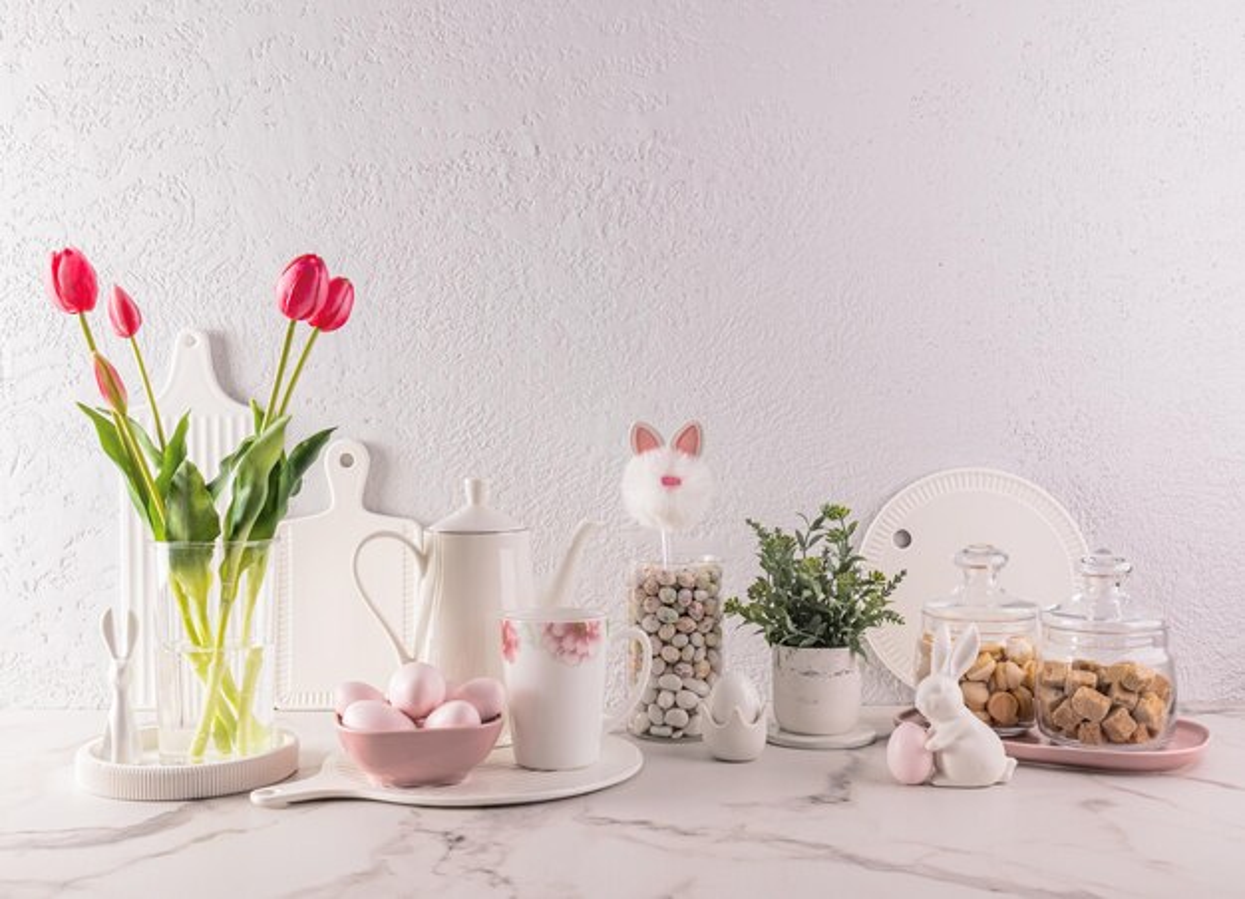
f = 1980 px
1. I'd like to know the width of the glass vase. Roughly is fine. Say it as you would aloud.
Nine centimetres
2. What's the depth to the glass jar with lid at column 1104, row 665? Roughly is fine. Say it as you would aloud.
One hundred sixty-three centimetres
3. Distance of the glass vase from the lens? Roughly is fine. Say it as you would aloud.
One hundred fifty-eight centimetres
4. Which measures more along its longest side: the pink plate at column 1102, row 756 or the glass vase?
The pink plate
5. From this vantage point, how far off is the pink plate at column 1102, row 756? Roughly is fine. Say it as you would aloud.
One hundred fifty-nine centimetres
